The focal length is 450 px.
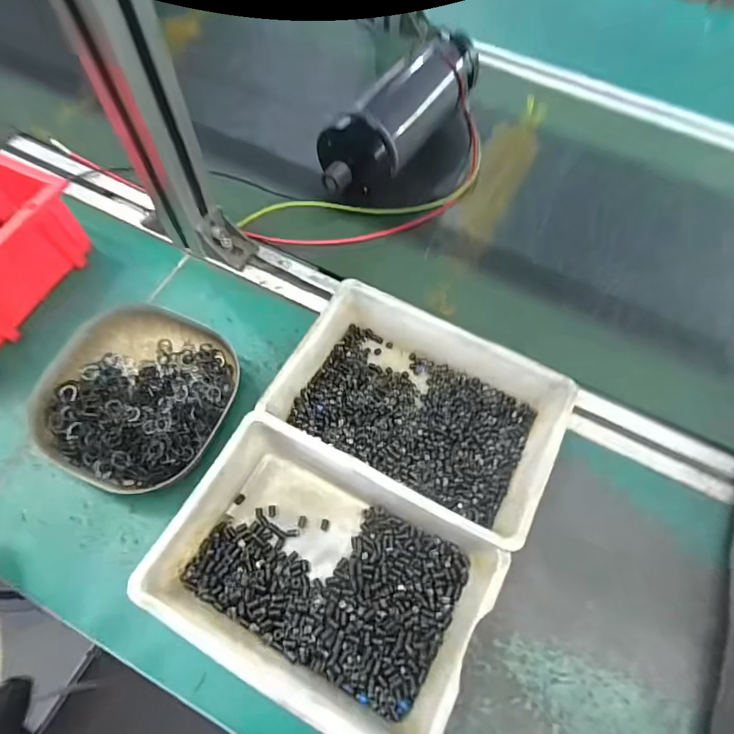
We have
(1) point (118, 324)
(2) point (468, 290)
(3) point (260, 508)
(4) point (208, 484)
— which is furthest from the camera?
(2) point (468, 290)

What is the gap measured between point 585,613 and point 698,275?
0.36m

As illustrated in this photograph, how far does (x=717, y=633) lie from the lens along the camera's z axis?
1.051 feet

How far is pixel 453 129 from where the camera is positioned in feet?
1.71

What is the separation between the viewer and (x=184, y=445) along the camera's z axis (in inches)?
14.07

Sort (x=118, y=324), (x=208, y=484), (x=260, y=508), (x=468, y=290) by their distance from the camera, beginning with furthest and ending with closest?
(x=468, y=290) > (x=118, y=324) > (x=260, y=508) > (x=208, y=484)

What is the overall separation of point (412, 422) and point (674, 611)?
231 mm

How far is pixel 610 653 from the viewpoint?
319 mm

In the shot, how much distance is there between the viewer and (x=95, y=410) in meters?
0.36

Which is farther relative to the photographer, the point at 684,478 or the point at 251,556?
the point at 684,478

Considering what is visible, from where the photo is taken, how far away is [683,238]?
495mm

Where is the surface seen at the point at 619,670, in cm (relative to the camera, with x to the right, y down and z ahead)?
(17.5, 21.0, 31.4)

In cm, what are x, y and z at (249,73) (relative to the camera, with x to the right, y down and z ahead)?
(-16.6, -41.4, 64.0)

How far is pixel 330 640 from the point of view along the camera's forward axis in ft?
0.99

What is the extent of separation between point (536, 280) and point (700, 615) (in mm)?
297

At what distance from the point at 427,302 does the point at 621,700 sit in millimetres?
336

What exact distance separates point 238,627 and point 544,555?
228mm

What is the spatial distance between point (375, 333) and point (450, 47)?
33.8cm

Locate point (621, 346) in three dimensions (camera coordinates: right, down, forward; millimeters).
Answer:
(236, -19, 421)

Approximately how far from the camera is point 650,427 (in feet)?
1.29

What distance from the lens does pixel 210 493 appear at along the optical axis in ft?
1.03

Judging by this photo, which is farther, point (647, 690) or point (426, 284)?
point (426, 284)

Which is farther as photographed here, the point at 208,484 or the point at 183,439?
the point at 183,439
